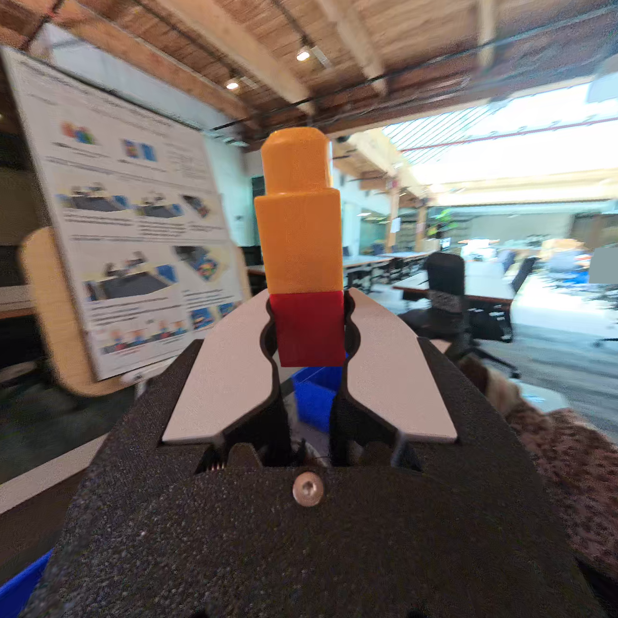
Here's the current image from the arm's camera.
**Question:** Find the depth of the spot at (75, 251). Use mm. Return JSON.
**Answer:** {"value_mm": 347}

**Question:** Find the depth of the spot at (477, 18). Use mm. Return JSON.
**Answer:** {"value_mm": 2787}

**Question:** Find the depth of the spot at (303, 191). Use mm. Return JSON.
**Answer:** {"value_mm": 93}

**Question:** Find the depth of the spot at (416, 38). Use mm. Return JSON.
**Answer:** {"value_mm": 3074}

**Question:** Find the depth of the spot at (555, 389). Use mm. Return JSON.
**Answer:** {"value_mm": 2000}

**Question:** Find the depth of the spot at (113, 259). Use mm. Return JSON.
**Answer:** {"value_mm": 380}

